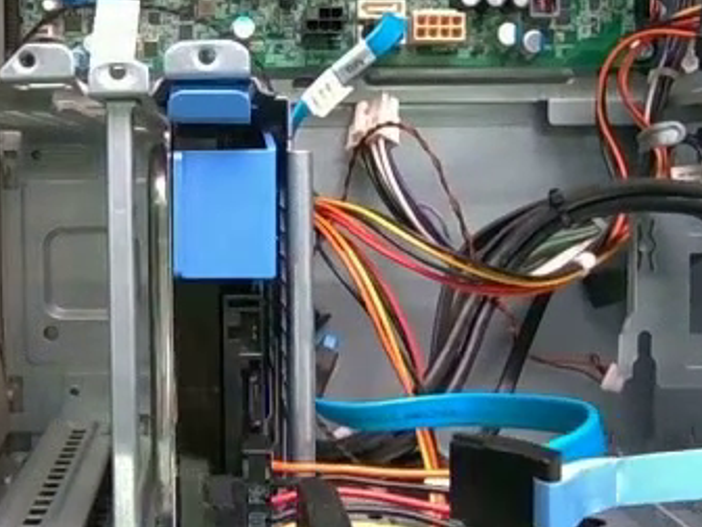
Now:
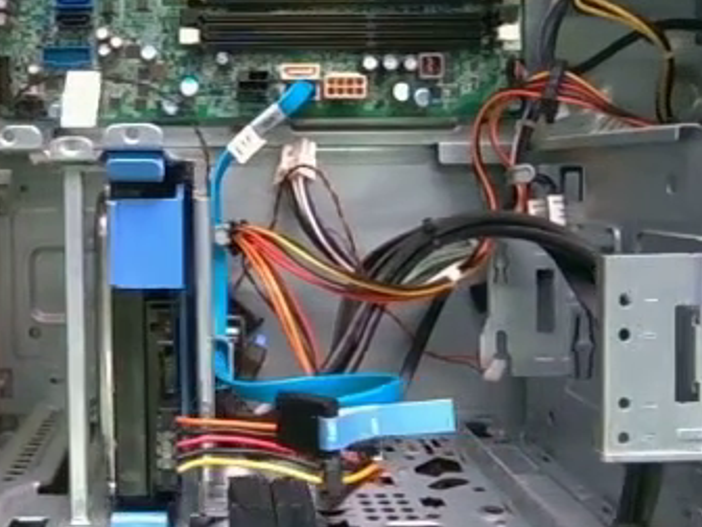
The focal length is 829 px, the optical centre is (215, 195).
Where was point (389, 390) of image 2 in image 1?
[595, 427]
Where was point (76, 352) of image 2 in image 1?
[123, 364]
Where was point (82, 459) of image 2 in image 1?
[132, 509]
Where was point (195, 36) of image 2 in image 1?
out of view
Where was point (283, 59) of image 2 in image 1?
out of view
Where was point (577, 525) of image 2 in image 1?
out of view
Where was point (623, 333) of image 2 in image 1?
out of view
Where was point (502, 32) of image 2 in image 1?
out of view
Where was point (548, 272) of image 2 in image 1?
out of view
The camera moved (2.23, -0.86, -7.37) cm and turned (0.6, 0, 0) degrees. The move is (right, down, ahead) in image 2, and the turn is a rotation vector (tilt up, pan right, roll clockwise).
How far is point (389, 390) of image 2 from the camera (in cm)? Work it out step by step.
In image 1: (595, 427)
Lens distortion: small
Without the rotation = (595, 427) rotated by (-0.6, 0, 0) degrees = (596, 436)
Disparity in x = 596 − 389 = 207 px
Pixels from centre = 596 − 215 = 381 px
Depth = (focal length × move right − pixels from centre × move ahead) ÷ disparity = (829 × 2.23 − 381 × (-7.37)) ÷ 207 = (1848.67 − (-2807.97)) ÷ 207 = 4656.64 ÷ 207 = 22.5 cm
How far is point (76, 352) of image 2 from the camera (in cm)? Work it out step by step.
In image 1: (123, 364)
Lens distortion: small
Without the rotation = (123, 364) rotated by (-0.6, 0, 0) degrees = (123, 373)
Disparity in x = 123 − 76 = 47 px
Pixels from centre = 123 − 215 = -92 px
Depth = (focal length × move right − pixels from centre × move ahead) ÷ disparity = (829 × 2.23 − (-92) × (-7.37)) ÷ 47 = (1848.67 − 678.04) ÷ 47 = 1170.63 ÷ 47 = 24.9 cm
